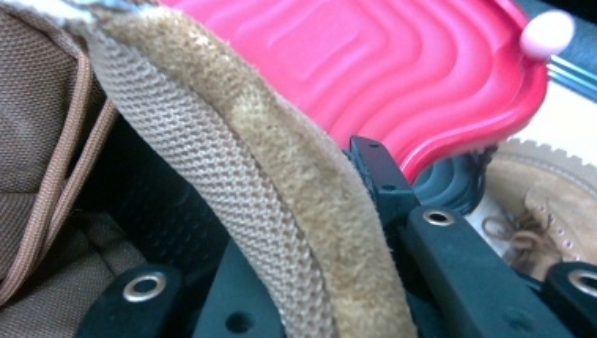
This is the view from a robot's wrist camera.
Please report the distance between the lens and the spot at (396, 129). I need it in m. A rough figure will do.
0.25m
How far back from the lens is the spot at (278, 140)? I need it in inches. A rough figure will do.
2in
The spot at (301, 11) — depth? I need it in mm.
283mm
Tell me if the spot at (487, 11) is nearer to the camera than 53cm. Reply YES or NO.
YES
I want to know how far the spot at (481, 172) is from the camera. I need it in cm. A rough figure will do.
44cm
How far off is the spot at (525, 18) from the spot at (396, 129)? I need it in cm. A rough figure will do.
13cm
